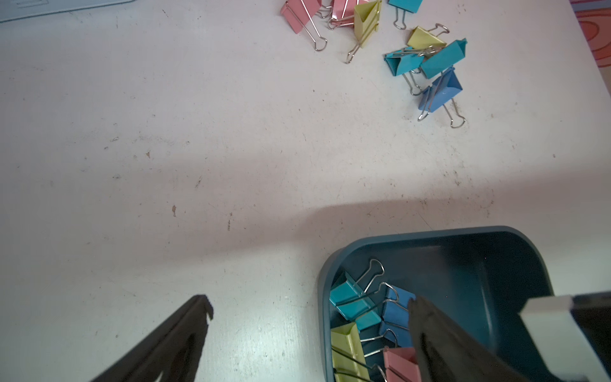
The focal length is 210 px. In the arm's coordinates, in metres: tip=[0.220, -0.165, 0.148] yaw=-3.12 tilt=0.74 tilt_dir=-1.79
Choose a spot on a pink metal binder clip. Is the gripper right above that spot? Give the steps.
Pink metal binder clip: at (296, 13)
Where the gripper would land: (278, 271)
Error right in the picture ≈ 0.012 m
Error up in the picture ≈ 0.300 m
Picture right, in the arm's axes = (cos(yaw), sin(yaw)) = (cos(-3.12), sin(-3.12)) = (-1.000, -0.022)
Picture up, in the arm's axes = (-sin(yaw), cos(yaw)) = (0.022, -1.000)
Move = error right * picture right + error up * picture up = 0.012 * (-1.000, -0.022) + 0.300 * (0.022, -1.000) = (-0.005, -0.300) m
New position = tip + move = (0.220, -0.165) + (-0.005, -0.300) = (0.215, -0.465) m
Distance to move = sqrt((-0.005)^2 + (-0.300)^2) = 0.300 m
Lined up (within 0.02 m)? 0.300 >= 0.02, so no
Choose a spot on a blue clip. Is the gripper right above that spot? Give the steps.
Blue clip: at (452, 53)
Where the gripper would land: (278, 271)
Error right in the picture ≈ 0.222 m
Error up in the picture ≈ 0.258 m
Picture right, in the arm's axes = (cos(yaw), sin(yaw)) = (cos(-3.12), sin(-3.12)) = (-1.000, -0.022)
Picture up, in the arm's axes = (-sin(yaw), cos(yaw)) = (0.022, -1.000)
Move = error right * picture right + error up * picture up = 0.222 * (-1.000, -0.022) + 0.258 * (0.022, -1.000) = (-0.216, -0.263) m
New position = tip + move = (0.220, -0.165) + (-0.216, -0.263) = (0.004, -0.428) m
Distance to move = sqrt((-0.216)^2 + (-0.263)^2) = 0.340 m
Lined up (within 0.02 m)? 0.340 >= 0.02, so no
